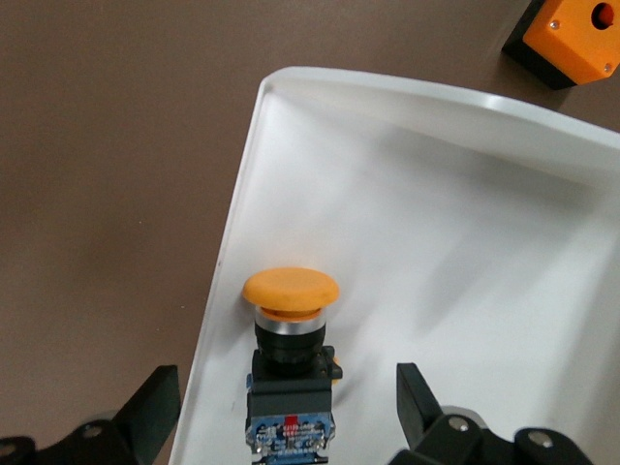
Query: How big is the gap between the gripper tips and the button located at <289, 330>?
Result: It measures 31 millimeters.
